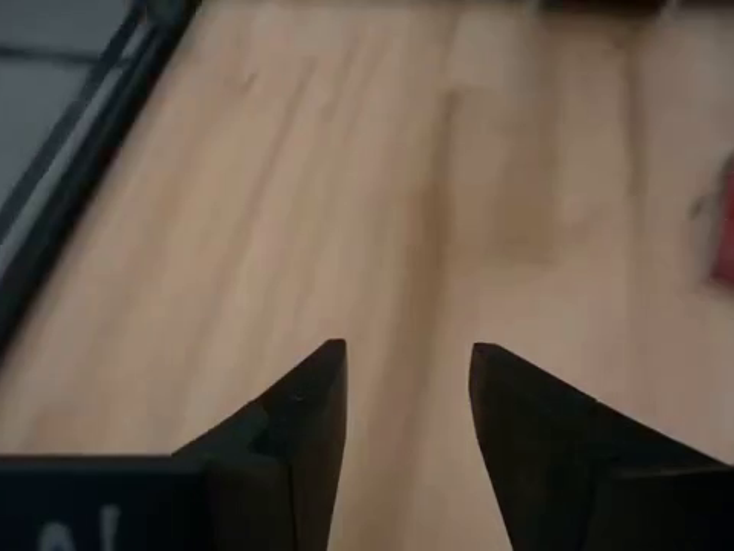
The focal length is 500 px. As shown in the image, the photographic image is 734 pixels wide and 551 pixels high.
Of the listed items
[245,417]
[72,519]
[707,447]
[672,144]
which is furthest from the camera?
[672,144]

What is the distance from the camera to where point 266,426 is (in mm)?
67

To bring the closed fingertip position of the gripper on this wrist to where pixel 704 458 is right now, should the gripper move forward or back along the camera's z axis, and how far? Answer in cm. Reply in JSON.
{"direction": "back", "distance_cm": 4.7}

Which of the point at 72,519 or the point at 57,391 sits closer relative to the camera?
the point at 72,519

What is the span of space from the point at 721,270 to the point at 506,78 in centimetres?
20.3

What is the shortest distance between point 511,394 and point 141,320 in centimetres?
30.4

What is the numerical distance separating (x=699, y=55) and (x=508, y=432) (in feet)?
1.376

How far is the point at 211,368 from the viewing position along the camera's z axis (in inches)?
12.12

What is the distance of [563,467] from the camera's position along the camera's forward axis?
6.6 centimetres

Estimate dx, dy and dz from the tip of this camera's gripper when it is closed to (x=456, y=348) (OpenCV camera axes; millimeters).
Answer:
(42, 23, 182)

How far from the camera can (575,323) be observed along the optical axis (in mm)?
291

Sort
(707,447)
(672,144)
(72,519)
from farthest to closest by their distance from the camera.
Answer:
(672,144) → (707,447) → (72,519)

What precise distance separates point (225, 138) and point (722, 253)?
35.1cm

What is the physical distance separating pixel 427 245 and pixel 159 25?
325mm

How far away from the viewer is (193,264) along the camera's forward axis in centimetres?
34.1

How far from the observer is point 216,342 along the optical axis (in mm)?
315

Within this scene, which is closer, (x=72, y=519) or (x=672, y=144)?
(x=72, y=519)

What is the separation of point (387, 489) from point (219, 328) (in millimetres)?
144

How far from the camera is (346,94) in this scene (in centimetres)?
39.0

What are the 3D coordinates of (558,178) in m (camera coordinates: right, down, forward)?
(0.131, -0.066, 0.337)

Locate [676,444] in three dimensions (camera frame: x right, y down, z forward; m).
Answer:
(0.039, 0.022, 0.062)

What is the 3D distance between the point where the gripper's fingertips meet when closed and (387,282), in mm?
205

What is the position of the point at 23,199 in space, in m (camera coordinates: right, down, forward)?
(-0.258, -0.057, 0.370)

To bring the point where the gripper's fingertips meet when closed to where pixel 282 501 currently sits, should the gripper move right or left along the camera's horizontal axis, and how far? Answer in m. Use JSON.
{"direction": "left", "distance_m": 0.020}

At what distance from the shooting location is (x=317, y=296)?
0.315 m

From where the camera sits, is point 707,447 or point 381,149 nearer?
point 707,447

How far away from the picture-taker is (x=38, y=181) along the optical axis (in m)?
0.377
